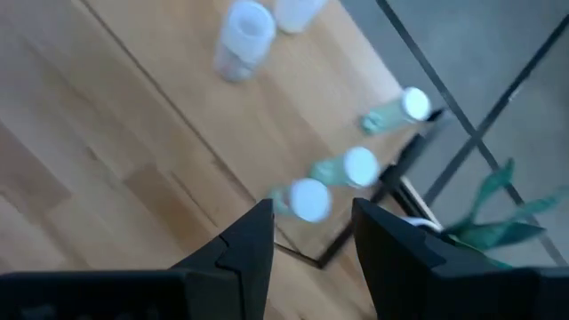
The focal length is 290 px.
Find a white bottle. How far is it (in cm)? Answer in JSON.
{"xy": [291, 17], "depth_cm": 24.3}
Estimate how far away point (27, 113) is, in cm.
30.2
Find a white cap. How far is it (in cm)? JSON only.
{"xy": [311, 199], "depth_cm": 18.0}
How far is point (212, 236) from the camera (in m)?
0.36
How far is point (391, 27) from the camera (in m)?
1.73
